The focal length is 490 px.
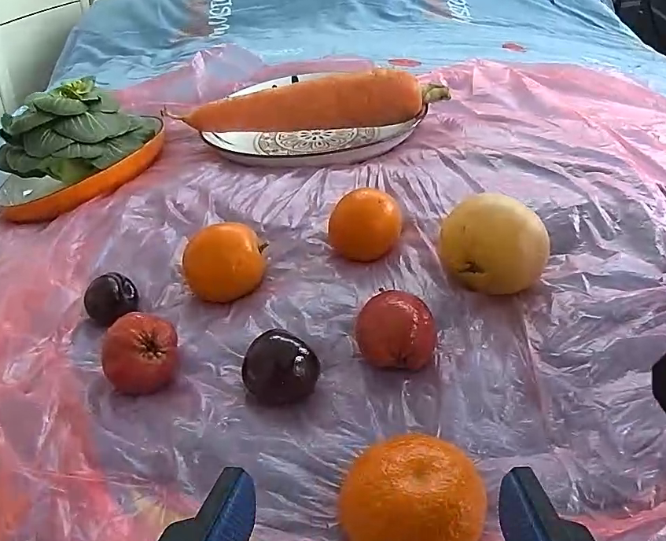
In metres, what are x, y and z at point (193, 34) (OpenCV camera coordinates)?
(-0.313, -0.534, 0.955)

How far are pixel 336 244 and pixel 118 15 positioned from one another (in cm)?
109.8

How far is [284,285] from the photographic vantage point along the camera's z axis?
0.782 ft

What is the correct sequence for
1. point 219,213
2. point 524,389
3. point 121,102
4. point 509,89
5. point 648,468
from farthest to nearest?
point 121,102 → point 509,89 → point 219,213 → point 524,389 → point 648,468

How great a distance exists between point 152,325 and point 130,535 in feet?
0.276

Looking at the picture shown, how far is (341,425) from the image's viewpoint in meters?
0.172

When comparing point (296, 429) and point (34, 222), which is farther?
point (34, 222)

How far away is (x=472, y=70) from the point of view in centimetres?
48.3

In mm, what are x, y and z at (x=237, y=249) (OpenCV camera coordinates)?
(-46, -11, 231)

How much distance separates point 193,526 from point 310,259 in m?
0.180

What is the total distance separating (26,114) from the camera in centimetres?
33.8

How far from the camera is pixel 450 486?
0.411 ft

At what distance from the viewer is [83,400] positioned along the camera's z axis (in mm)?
181

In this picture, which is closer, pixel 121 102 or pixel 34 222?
pixel 34 222

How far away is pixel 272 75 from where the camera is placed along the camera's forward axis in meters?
0.507

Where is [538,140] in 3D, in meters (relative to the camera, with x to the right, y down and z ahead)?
(0.153, -0.105, 0.338)

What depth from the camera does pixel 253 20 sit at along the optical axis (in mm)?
951

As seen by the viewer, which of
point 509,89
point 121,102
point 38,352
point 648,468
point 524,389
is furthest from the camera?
point 121,102

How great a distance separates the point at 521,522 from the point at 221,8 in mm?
1140

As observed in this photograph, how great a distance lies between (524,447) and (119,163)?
1.143 feet

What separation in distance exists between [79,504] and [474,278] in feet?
0.637

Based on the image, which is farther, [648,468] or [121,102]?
[121,102]

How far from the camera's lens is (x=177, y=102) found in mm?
495
